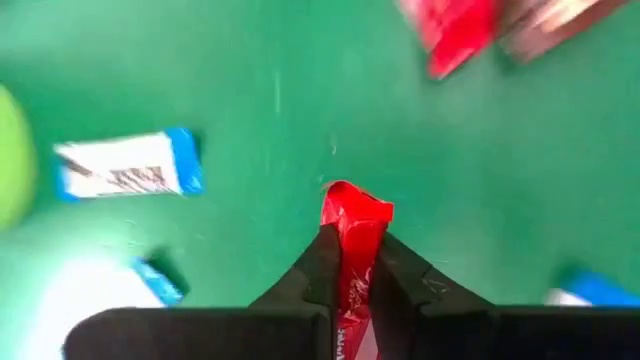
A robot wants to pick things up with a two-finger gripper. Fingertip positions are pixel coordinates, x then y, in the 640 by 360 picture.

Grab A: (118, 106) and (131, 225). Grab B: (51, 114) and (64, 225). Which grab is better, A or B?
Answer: A

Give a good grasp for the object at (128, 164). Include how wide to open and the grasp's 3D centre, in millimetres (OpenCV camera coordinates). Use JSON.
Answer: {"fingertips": [[122, 121], [132, 211]], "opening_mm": 52, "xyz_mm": [-114, -10, 188]}

